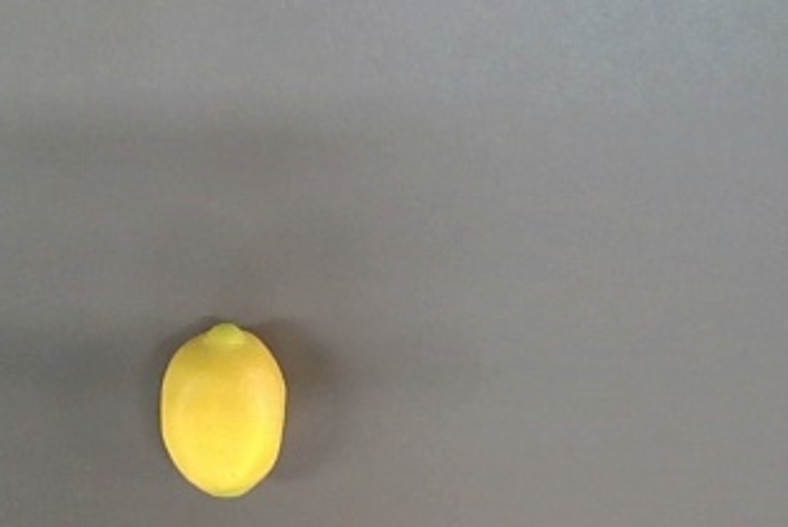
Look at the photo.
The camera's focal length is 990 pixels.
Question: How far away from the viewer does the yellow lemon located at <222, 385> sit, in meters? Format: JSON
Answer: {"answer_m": 0.476}

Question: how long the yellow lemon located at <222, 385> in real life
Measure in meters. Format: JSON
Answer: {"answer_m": 0.085}

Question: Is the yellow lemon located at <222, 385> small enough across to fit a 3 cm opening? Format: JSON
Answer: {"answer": false}

